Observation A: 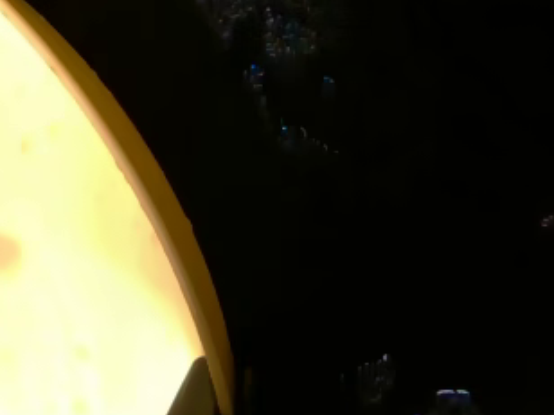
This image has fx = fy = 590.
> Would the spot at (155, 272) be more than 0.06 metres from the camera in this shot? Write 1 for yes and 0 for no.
1
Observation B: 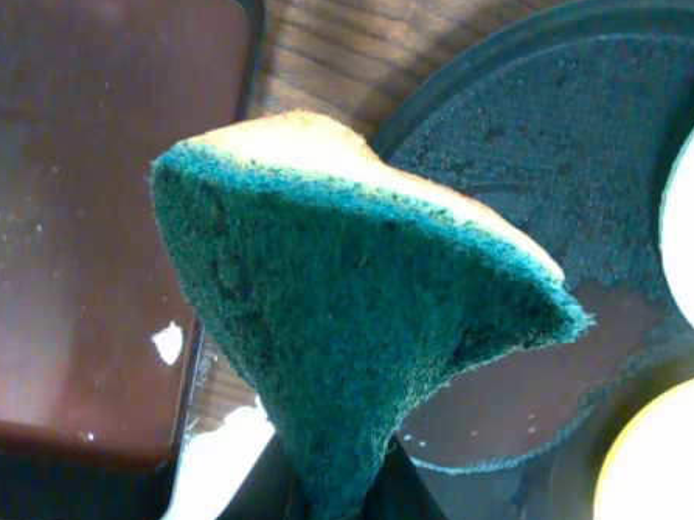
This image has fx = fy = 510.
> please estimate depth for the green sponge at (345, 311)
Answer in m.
0.068
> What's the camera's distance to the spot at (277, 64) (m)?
0.243
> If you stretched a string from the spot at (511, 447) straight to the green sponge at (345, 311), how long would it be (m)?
0.275
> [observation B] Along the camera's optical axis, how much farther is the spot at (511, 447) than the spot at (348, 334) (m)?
0.233
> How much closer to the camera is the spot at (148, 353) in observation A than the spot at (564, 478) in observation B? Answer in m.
0.206
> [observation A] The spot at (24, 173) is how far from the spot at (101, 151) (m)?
0.018
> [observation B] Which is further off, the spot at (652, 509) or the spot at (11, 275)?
spot at (652, 509)
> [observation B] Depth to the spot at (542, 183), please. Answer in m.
0.269
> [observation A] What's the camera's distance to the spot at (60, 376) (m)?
0.116
